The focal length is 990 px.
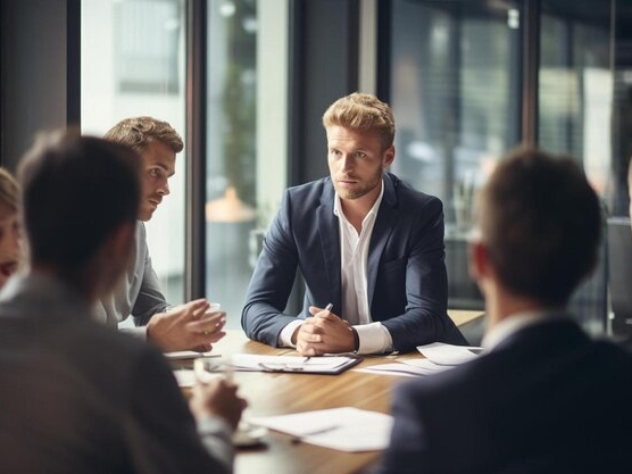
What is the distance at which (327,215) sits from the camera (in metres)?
3.62

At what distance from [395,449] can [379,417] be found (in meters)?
0.80

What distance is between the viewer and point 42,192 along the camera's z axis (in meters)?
1.48

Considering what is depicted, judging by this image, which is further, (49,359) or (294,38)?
(294,38)

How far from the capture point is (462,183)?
309 inches

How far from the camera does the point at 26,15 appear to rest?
12.6ft

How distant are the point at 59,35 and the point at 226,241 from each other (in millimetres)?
2161

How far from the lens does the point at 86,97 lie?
4.28 m

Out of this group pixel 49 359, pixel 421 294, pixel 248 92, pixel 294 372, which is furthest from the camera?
pixel 248 92

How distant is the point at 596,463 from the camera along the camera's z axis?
1.44 metres

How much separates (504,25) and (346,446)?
6133 mm

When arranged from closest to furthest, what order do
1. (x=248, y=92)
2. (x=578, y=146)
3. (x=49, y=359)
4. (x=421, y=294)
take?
(x=49, y=359), (x=421, y=294), (x=248, y=92), (x=578, y=146)

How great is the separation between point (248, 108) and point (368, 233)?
97.9 inches

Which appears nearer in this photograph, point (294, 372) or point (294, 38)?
point (294, 372)

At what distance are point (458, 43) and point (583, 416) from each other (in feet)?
22.2

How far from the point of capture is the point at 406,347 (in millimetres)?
3174

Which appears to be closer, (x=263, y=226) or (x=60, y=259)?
(x=60, y=259)

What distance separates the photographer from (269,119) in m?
6.13

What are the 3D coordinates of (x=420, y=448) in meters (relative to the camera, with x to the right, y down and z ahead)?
(0.15, 0.31, 1.44)

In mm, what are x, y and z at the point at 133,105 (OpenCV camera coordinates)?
(-872, -630, 4748)

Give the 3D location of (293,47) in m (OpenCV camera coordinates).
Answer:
(-0.14, -1.20, 6.28)

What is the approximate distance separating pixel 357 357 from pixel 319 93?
11.6 feet

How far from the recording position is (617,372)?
1.48 metres
